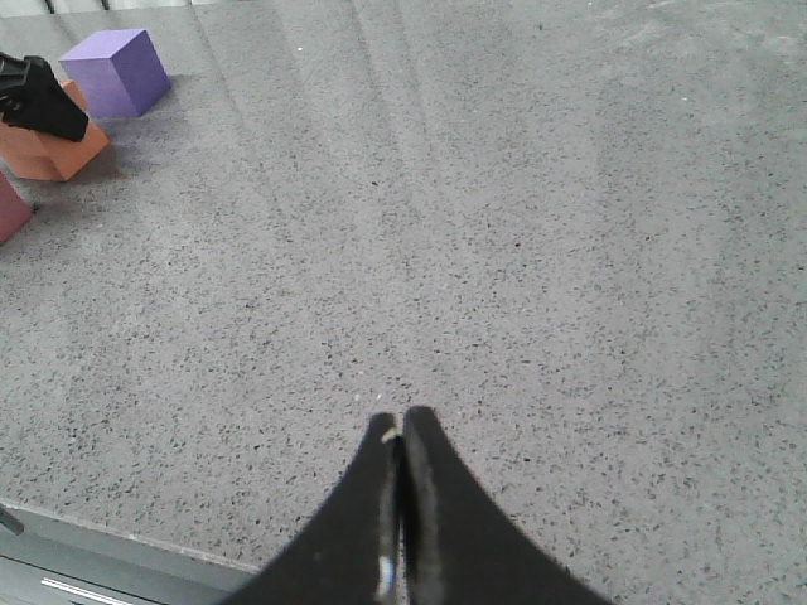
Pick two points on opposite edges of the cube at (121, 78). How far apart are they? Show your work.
Physical size ≈ 8.7 cm
Opposite edges: (95, 33), (141, 113)
Size in pixels = √((141 - 95)² + (113 - 33)²) = 92 px
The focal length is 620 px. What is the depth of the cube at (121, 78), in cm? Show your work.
Distance = focal length · physical size / size in pixels = 620 · 8.7 / 92 = 58.6 cm
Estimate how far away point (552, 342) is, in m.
0.324
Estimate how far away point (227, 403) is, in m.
0.333
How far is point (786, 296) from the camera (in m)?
0.319
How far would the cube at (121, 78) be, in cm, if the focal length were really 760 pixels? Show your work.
Distance = focal length · physical size / size in pixels = 760 · 8.7 / 92 = 71.9 cm
